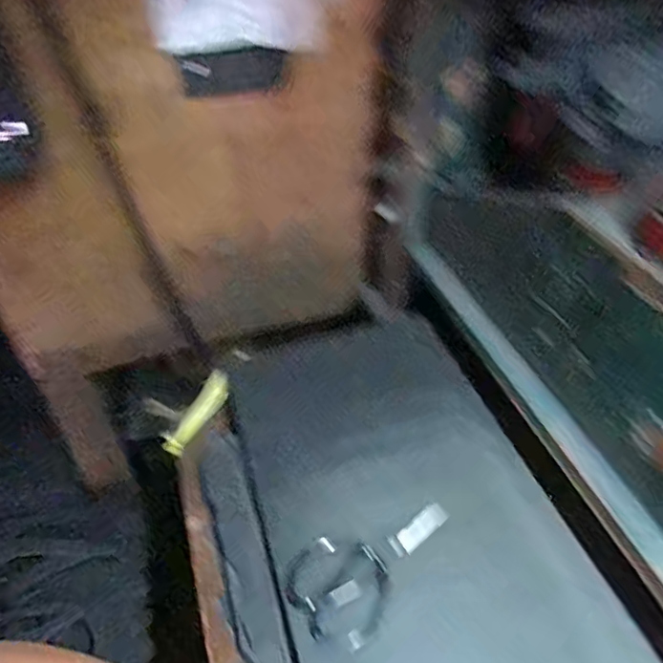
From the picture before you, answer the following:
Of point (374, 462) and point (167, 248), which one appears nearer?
point (374, 462)

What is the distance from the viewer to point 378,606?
575 mm

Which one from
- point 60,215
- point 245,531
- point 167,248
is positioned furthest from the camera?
point 167,248

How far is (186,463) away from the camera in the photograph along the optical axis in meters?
0.767

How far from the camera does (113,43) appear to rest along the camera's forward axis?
75.1 cm

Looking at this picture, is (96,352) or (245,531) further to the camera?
(96,352)

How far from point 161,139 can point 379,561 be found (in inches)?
28.02

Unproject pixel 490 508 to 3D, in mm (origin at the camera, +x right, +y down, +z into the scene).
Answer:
(175, 195, 633)

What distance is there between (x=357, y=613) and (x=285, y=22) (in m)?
0.782

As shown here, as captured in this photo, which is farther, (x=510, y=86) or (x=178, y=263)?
(x=178, y=263)

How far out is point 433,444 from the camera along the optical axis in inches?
28.00

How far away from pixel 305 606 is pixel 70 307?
75.6 cm

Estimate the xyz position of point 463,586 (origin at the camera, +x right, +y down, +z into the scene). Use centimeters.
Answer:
(13.3, 25.5, 57.7)

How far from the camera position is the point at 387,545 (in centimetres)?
61.5

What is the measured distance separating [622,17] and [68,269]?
0.913m

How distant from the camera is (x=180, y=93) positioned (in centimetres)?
86.2

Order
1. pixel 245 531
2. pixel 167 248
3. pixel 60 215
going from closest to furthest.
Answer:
1. pixel 245 531
2. pixel 60 215
3. pixel 167 248

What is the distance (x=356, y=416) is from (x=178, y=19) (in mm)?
576

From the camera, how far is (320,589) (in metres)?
0.586

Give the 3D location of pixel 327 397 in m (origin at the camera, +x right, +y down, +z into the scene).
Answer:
(-0.006, 0.092, 0.802)

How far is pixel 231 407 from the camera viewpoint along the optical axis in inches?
31.88

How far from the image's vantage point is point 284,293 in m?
1.267

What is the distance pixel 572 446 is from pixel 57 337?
36.55 inches
